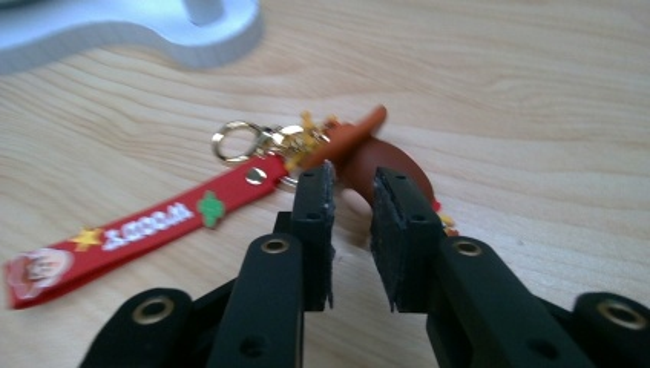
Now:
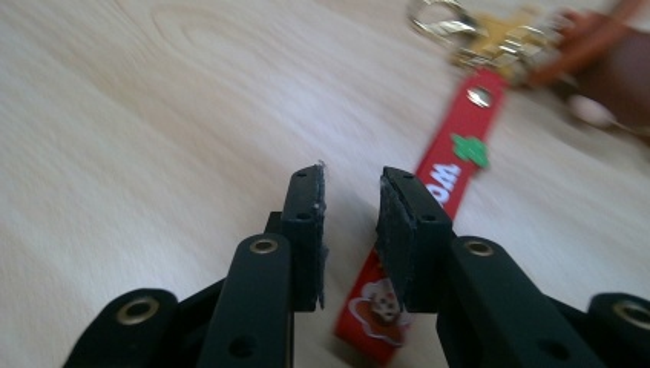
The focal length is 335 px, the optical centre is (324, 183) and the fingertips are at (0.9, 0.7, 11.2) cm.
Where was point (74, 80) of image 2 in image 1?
out of view
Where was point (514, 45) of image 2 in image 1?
[296, 143]
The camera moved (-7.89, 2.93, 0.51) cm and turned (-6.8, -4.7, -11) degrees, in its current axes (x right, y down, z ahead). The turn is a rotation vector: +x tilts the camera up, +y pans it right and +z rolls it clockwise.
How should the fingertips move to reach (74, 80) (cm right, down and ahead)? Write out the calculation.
Same point in image 1: out of view, so can't triangulate
Depth ≈ 14.5 cm
Right of the camera ≈ -11.0 cm
Down from the camera ≈ -4.5 cm
Offset = (right, down, depth) - fingertips = (-11.0, -4.5, 14.5) - (0.9, 0.7, 11.2) = (-11.9, -5.2, 3.3) cm
Is that point where the fingertips would close? no
